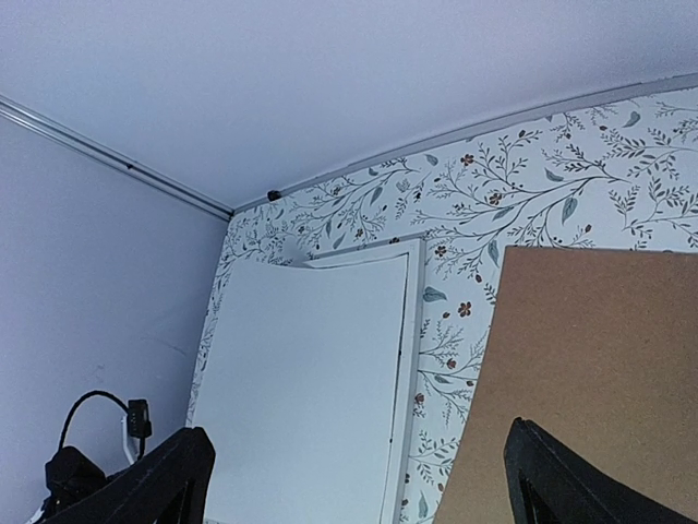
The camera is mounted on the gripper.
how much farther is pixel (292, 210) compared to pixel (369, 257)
Approximately 17.8 cm
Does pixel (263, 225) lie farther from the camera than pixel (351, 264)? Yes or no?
Yes
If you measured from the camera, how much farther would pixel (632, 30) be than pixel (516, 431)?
Approximately 16.5 cm
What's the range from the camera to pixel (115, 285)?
Approximately 69.3 cm
